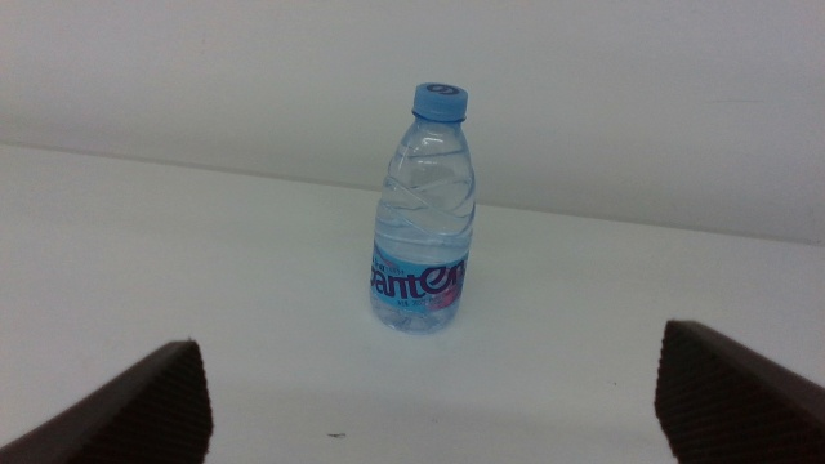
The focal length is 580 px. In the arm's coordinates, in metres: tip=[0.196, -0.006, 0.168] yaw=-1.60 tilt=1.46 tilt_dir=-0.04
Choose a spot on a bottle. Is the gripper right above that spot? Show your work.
Bottle: at (426, 212)
Where the gripper would land: below the image
Error right in the image ≈ 0.011 m
Error up in the image ≈ 0.222 m
Image right, in the arm's axes = (cos(yaw), sin(yaw)) = (cos(-1.60), sin(-1.60)) = (-0.029, -1.000)
Image up, in the arm's axes = (-sin(yaw), cos(yaw)) = (1.000, -0.029)
Move = error right × image right + error up × image up = 0.011 × (-0.029, -1.000) + 0.222 × (1.000, -0.029) = (0.222, -0.017) m
New position = tip + move = (0.196, -0.006) + (0.222, -0.017) = (0.418, -0.023) m
Length of the move = √(0.222² + (-0.017)²) = 0.223 m
Lined up (within 0.02 m)? 0.223 ≥ 0.02, so no
